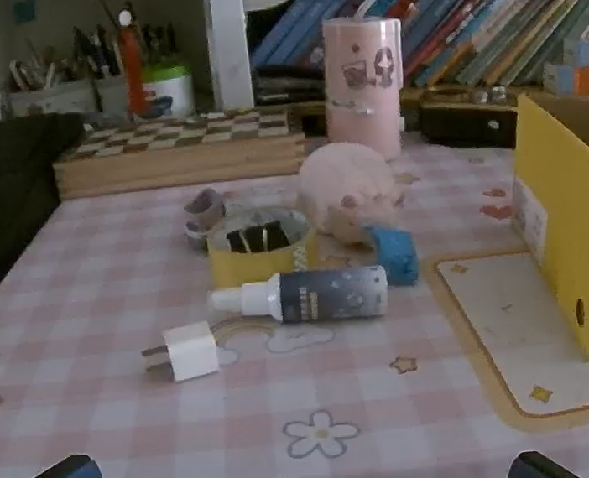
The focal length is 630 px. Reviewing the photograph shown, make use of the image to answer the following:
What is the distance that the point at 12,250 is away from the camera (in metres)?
0.570

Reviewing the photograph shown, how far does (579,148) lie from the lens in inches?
14.23

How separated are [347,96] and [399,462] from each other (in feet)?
1.526

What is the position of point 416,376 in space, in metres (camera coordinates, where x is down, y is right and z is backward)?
(0.080, 0.071, -0.355)

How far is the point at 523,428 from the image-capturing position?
0.305m

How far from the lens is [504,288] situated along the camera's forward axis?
0.434 metres

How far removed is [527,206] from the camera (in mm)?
484

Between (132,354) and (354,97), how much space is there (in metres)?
0.395

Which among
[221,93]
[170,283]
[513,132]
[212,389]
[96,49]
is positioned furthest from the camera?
[96,49]

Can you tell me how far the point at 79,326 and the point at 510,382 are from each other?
0.300 m

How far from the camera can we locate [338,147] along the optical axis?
53.0 cm

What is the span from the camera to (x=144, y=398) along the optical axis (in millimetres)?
357

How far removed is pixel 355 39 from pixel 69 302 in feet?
1.302

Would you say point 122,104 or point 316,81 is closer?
point 316,81

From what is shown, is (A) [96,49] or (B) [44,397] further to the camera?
(A) [96,49]

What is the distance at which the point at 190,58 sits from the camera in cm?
99.9

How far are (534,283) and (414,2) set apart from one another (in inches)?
21.41

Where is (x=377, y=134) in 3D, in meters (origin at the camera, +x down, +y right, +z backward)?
(-0.117, 0.091, -0.689)

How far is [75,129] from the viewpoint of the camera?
0.810m

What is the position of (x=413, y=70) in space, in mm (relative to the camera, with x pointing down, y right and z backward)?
(-245, 169, -878)

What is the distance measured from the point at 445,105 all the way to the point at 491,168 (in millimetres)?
113

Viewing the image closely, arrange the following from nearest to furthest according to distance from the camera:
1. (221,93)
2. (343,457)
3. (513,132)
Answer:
(343,457) → (513,132) → (221,93)

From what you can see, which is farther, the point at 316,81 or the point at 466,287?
the point at 316,81
